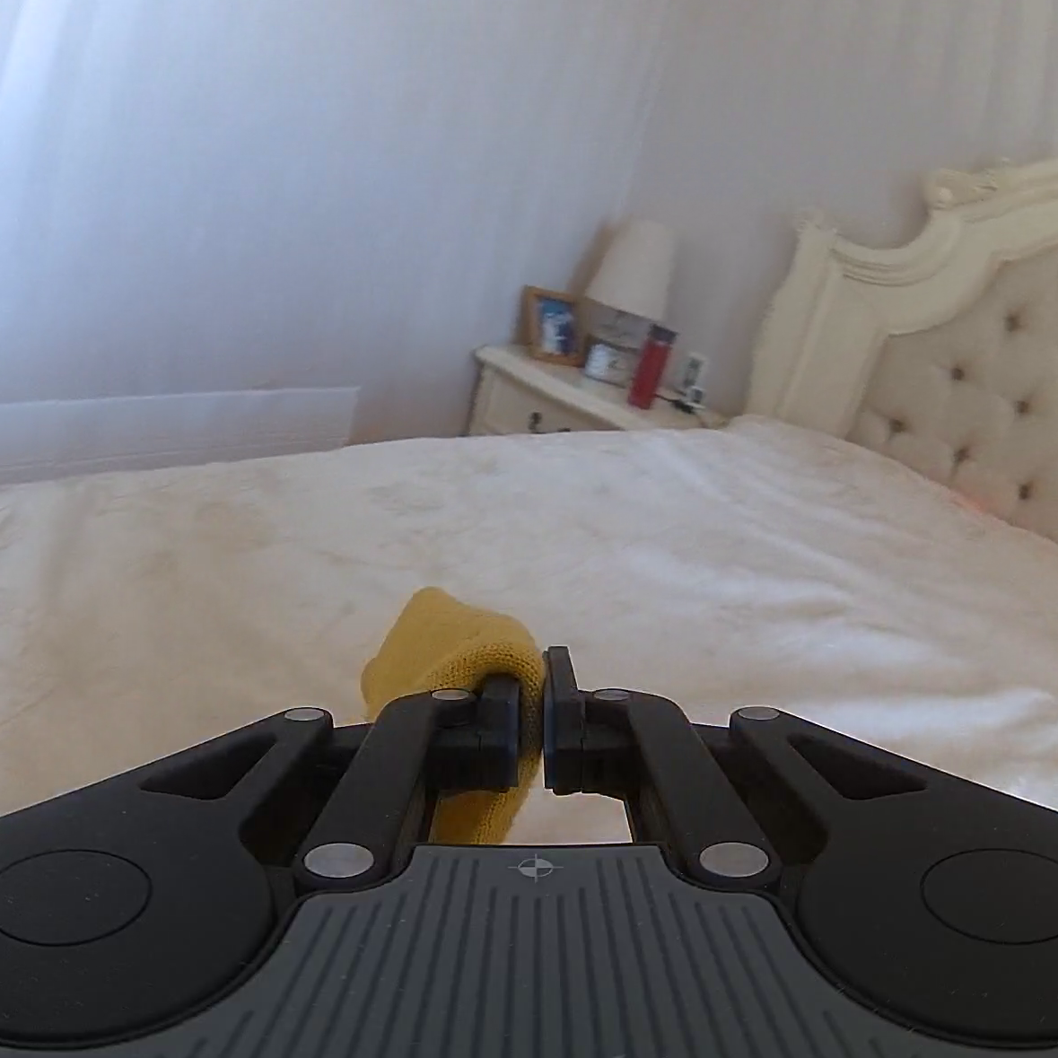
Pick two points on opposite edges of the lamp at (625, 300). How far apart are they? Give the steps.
Physical size ≈ 19.2 cm
Endpoints: (585, 294), (666, 307)
Apparent size = sqrt((666 - 585)^2 + (307 - 294)^2) = 82 px
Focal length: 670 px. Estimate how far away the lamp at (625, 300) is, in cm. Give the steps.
Depth = focal length * physical size / apparent size = 670 * 19.2 / 82 = 156.9 cm
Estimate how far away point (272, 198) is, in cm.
101.2
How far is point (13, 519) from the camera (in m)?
0.341
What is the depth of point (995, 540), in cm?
88.1
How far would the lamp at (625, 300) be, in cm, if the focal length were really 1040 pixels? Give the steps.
Depth = focal length * physical size / apparent size = 1040 * 19.2 / 82 = 243.5 cm
